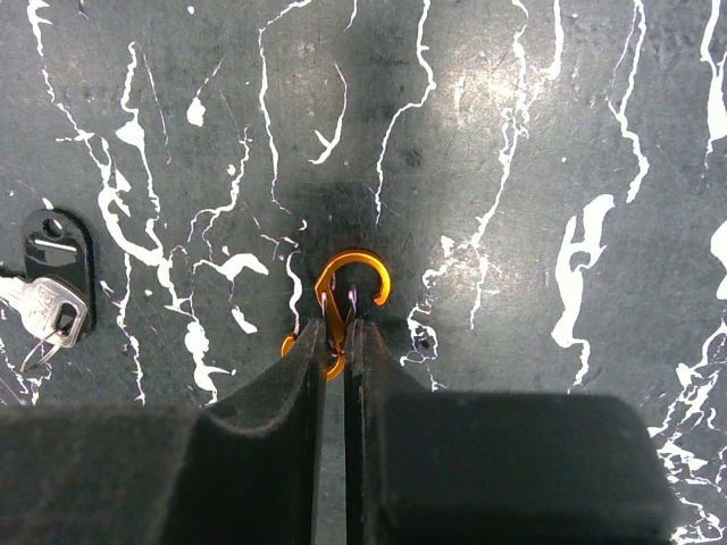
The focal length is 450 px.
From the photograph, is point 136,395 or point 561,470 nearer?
point 561,470

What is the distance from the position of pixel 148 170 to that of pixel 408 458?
13.0 cm

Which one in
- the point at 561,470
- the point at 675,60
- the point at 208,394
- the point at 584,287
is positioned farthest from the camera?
the point at 208,394

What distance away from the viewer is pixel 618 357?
153 mm

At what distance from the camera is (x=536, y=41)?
0.12 metres

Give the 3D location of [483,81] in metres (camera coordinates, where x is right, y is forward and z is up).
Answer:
(0.032, 0.121, 0.053)

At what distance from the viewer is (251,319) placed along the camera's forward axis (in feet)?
0.50

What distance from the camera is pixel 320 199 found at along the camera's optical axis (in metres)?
0.14

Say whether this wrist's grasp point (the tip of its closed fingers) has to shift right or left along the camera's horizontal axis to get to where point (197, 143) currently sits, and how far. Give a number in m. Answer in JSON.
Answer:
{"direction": "left", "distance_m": 0.041}

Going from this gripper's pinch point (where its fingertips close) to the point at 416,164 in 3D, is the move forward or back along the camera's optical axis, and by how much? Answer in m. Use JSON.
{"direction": "back", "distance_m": 0.019}

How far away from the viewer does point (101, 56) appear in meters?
0.12

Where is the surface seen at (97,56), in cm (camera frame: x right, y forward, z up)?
(-7.4, 12.3, 6.1)

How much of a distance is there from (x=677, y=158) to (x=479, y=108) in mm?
59

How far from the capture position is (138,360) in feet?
0.53

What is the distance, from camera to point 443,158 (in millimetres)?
130

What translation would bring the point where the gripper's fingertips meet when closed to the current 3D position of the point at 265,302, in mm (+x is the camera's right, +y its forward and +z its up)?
(-25, 1, 8)

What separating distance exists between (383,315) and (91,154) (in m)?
0.10

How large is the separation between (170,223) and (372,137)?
0.07 metres

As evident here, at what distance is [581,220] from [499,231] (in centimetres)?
2.5

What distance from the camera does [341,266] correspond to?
0.473 feet

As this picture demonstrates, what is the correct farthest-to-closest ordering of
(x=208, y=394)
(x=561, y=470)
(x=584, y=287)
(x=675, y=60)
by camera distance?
(x=208, y=394) → (x=584, y=287) → (x=675, y=60) → (x=561, y=470)

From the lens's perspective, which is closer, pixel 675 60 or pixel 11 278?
pixel 675 60

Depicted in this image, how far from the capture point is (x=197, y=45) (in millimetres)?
121

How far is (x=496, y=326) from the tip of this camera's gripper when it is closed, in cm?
5.3

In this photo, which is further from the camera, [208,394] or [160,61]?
[208,394]

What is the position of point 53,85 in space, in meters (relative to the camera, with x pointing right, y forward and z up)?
(-0.089, 0.126, 0.055)

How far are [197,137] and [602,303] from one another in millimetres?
137
